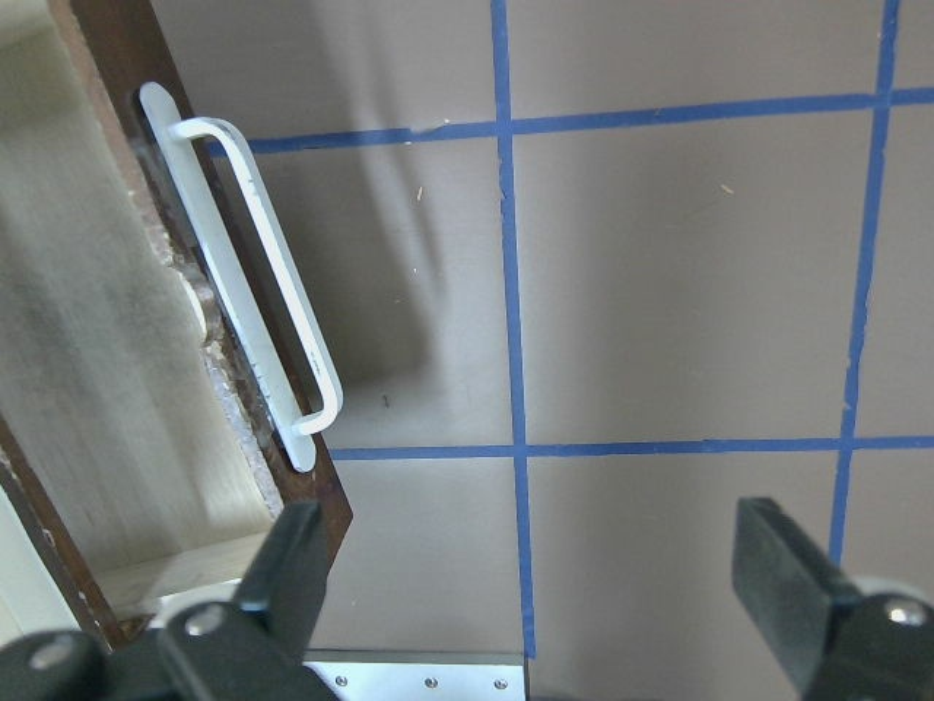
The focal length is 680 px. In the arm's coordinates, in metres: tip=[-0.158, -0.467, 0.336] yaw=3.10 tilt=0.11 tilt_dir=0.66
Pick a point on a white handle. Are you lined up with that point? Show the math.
White handle: at (172, 132)
Going straight down, the gripper lands at: (546, 272)
Gap right in the picture: about -0.170 m
Gap up in the picture: about 0.093 m
Picture right, in the arm's axes = (cos(yaw), sin(yaw)) = (cos(3.10), sin(3.10)) = (-0.999, 0.042)
Picture up, in the arm's axes = (-sin(yaw), cos(yaw)) = (-0.042, -0.999)
Move = gap right * picture right + gap up * picture up = -0.170 * (-0.999, 0.042) + 0.093 * (-0.042, -0.999) = (0.166, -0.100) m
Target = tip + move = (-0.158, -0.467) + (0.166, -0.100) = (0.008, -0.567) m
Length of the move = sqrt(0.166^2 + (-0.100)^2) = 0.194 m
Lined up (within 0.02 m)? 0.194 >= 0.02, so no
